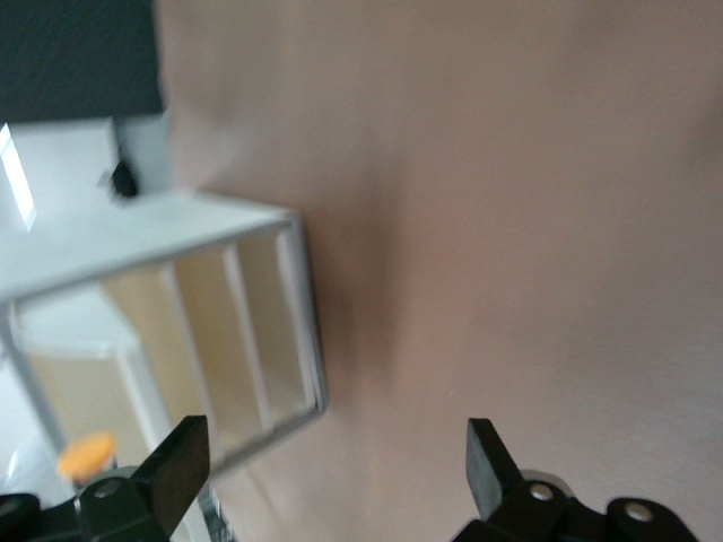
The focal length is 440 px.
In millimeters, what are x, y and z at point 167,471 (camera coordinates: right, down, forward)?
(-54, 54, 119)

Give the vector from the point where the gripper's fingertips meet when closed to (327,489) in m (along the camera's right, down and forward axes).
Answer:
(-0.050, 0.276, 0.524)

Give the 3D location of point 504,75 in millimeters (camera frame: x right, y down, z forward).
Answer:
(86, -124, 269)

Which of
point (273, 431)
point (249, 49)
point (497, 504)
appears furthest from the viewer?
point (273, 431)

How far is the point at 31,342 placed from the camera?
0.36 m

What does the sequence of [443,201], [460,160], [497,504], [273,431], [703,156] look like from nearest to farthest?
[497,504] → [703,156] → [460,160] → [443,201] → [273,431]

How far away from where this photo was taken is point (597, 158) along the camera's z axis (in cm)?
24.2

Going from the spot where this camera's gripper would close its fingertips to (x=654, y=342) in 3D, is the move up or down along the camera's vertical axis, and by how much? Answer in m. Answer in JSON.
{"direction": "up", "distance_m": 0.024}

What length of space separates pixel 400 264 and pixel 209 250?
0.20 metres

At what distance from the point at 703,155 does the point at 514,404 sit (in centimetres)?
21.2

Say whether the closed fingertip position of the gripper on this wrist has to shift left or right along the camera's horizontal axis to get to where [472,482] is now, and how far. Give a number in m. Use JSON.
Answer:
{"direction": "right", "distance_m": 0.046}

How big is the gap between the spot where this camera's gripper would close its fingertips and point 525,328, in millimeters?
195

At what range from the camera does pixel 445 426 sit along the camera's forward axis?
1.355 feet

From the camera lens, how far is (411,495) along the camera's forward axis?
1.628 feet

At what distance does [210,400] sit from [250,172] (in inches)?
11.32

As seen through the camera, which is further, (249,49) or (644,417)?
(249,49)

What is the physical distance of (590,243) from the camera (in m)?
0.26

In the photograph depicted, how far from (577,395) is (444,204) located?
0.539ft

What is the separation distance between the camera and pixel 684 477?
25.7 cm

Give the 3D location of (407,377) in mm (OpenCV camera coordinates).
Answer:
(42, 102, 437)

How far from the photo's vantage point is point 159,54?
2.278 feet

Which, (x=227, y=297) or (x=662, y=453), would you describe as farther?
(x=227, y=297)

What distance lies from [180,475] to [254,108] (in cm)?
47.0

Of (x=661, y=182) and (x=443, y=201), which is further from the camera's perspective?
(x=443, y=201)

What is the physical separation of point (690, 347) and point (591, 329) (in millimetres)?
52

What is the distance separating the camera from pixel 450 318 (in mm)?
367

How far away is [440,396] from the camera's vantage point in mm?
407
